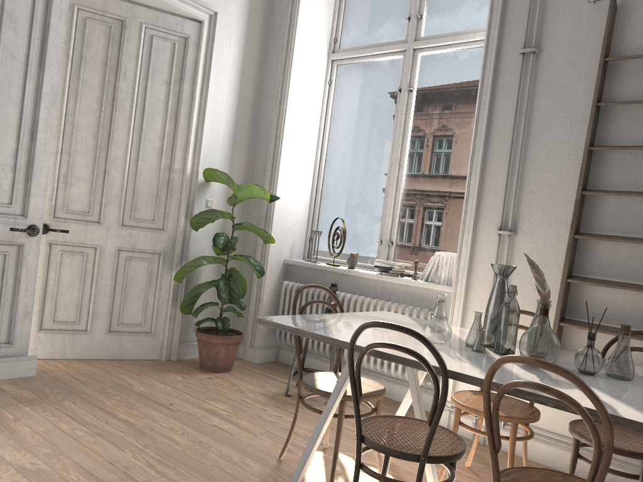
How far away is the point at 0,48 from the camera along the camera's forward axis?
3.48m

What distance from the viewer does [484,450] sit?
3.43 meters

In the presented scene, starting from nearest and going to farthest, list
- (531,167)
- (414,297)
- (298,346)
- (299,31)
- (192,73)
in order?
(298,346) → (531,167) → (414,297) → (192,73) → (299,31)

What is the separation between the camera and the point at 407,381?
426 cm

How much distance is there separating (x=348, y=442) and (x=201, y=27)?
135 inches

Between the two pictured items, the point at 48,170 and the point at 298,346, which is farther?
the point at 48,170

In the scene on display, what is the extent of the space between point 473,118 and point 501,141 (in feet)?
2.47

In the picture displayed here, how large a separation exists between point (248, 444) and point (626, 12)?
3.26 m

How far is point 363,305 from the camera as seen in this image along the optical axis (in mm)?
4346

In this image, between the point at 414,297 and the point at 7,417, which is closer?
the point at 7,417

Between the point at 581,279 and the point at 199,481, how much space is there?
2325 millimetres

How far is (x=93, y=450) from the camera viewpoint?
2.75 meters

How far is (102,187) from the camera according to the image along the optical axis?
4337 millimetres

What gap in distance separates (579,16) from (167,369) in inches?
149

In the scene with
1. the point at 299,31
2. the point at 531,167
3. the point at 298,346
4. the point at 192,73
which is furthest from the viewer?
the point at 299,31

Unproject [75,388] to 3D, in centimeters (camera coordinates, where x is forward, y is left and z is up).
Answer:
(364, 161, -93)

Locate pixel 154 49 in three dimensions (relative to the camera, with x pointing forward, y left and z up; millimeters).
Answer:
(4441, 1335, 1568)

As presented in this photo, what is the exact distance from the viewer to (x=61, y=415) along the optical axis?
10.3 ft

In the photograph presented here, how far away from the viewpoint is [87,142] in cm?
427

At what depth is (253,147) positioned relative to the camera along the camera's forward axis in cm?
513

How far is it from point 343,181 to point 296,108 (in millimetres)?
773

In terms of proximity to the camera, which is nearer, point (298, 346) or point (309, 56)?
point (298, 346)

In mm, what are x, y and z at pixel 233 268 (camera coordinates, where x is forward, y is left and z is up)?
(4611, 731, -186)
